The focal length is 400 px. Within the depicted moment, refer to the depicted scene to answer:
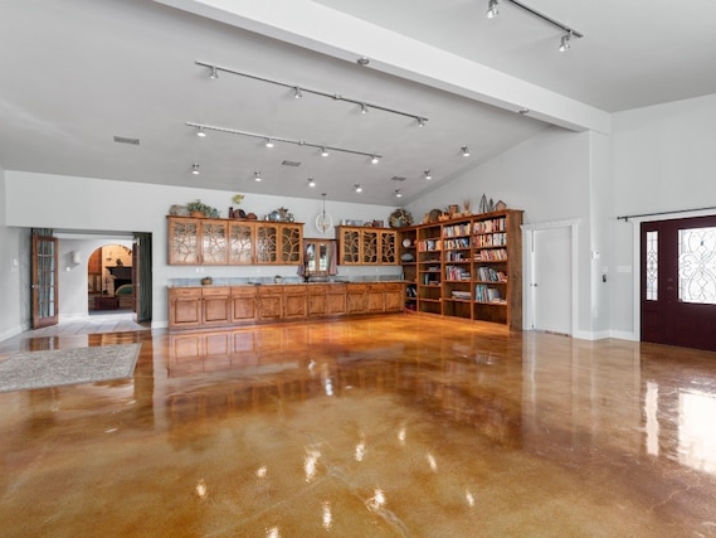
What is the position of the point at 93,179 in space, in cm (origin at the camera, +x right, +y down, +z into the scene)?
(-515, -174, 800)

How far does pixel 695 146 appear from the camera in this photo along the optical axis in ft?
19.3

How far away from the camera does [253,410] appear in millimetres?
3514

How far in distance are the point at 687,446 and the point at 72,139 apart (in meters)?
8.30

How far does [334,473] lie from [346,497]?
267 millimetres

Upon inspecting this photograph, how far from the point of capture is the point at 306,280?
9.74m

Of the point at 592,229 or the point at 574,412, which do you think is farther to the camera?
the point at 592,229

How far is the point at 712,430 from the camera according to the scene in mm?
2998

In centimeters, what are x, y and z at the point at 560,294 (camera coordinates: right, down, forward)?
(370, 46, 730)

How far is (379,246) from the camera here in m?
10.6

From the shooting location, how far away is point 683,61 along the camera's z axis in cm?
491

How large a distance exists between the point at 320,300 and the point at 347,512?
7.41m

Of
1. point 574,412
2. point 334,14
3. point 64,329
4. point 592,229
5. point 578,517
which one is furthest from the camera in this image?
point 64,329

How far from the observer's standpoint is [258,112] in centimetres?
597

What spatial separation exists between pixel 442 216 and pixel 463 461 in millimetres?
7405

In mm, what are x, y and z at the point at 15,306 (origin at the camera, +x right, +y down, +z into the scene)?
(-6598, 728, 7943)

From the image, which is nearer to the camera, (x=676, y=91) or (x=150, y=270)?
(x=676, y=91)

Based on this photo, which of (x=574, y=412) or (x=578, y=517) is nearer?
(x=578, y=517)

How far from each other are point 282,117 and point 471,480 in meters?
5.52

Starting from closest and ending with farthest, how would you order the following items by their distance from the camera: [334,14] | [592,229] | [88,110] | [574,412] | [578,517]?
[578,517]
[574,412]
[334,14]
[88,110]
[592,229]

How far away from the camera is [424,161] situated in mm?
8364

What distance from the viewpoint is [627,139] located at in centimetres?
667

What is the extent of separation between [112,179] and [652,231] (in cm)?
980
